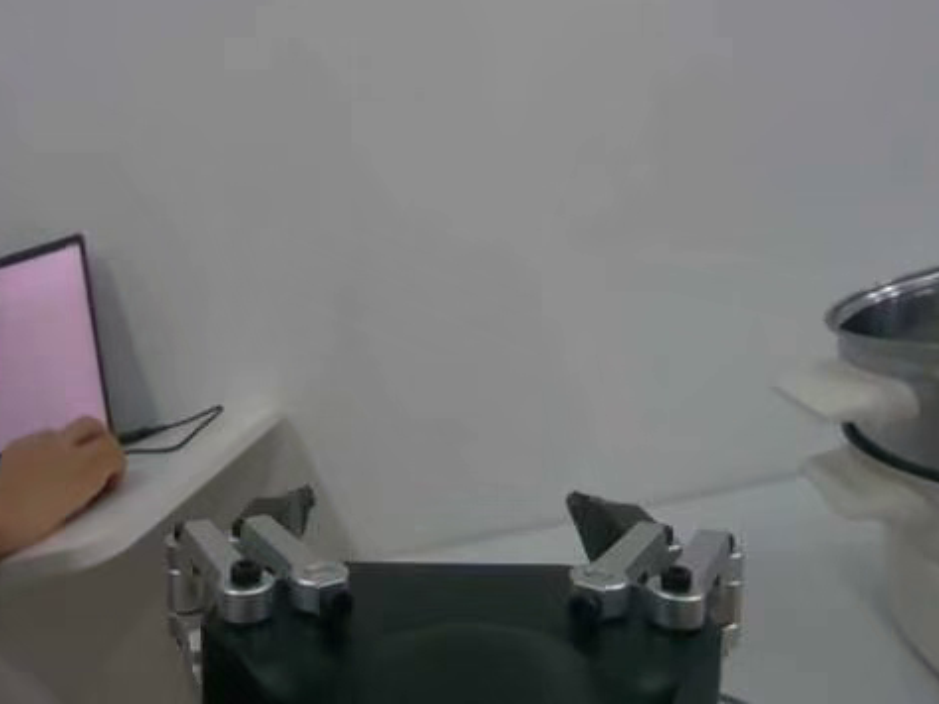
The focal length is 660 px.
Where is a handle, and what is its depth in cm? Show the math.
Position in the image: (862, 492)
Endpoints: (810, 458), (907, 523)
Size in the image = sqrt((907 - 810)**2 + (523 - 458)**2) = 117 px
Real size ~ 7.1 cm
Distance from the camera = focal length * real size / size in the image = 660 * 7.1 / 117 = 40.1 cm
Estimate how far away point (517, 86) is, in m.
0.656
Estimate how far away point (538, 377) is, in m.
0.705
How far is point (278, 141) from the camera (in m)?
0.708
